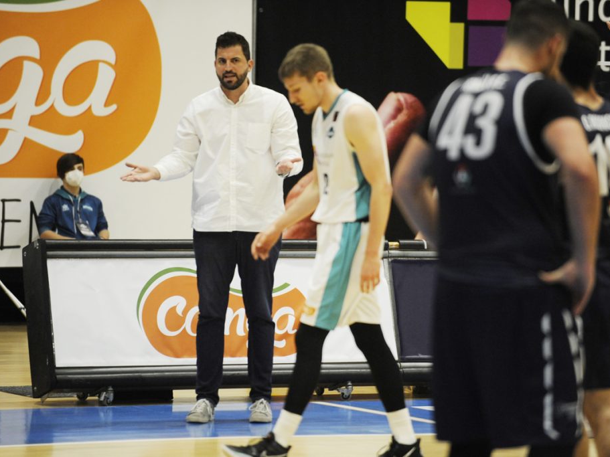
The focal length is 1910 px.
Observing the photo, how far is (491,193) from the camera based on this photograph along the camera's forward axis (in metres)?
5.05

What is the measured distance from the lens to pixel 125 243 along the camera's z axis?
1321 centimetres

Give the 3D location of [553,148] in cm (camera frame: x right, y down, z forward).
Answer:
(64, -21, 490)

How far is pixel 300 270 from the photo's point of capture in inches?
542

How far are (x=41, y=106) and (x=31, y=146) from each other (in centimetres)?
52

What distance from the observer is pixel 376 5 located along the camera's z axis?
24582 mm

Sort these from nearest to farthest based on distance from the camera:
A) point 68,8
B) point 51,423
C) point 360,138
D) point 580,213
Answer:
point 580,213, point 360,138, point 51,423, point 68,8

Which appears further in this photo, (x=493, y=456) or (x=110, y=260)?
(x=110, y=260)

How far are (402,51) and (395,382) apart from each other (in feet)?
53.6

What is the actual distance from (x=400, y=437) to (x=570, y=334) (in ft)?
12.2

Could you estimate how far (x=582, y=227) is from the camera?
5.06 meters

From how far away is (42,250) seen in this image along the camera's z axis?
1285 centimetres

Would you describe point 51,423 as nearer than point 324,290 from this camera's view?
No

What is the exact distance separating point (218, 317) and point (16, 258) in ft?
40.2

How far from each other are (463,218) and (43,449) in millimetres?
5006

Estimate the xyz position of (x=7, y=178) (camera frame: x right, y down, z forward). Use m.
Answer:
(-3.63, -0.61, 23.36)

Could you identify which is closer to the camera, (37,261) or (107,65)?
(37,261)

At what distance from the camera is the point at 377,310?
8767 mm

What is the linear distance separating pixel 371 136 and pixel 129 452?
2.22m

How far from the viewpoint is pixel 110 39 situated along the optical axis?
23726mm

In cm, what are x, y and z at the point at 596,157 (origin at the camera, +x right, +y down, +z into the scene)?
(104, -25, 683)

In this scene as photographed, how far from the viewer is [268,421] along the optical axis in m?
11.3

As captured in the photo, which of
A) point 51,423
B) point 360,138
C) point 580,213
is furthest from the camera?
point 51,423
